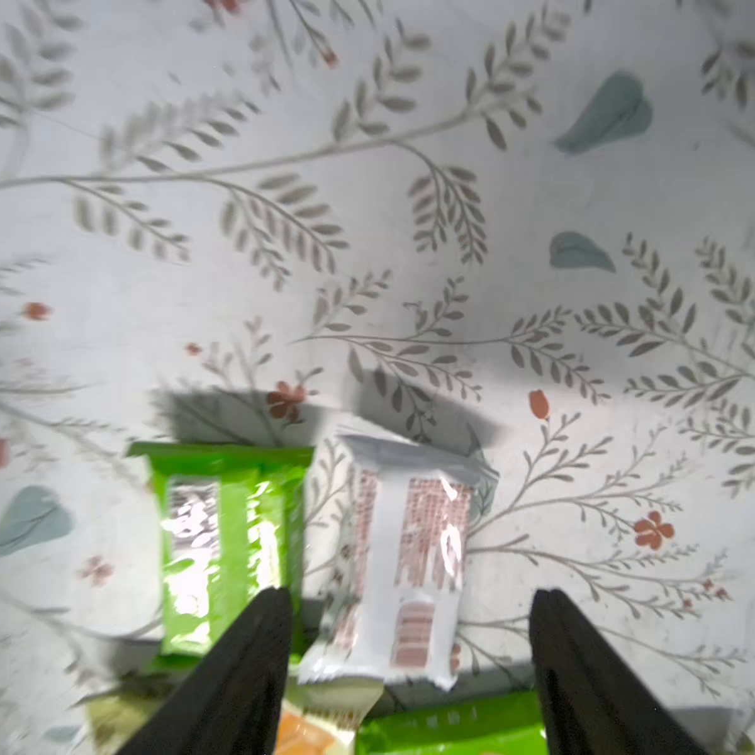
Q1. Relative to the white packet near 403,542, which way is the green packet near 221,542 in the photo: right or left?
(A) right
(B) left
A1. (B)

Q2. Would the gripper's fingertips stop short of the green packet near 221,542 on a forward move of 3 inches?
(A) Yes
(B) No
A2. (B)

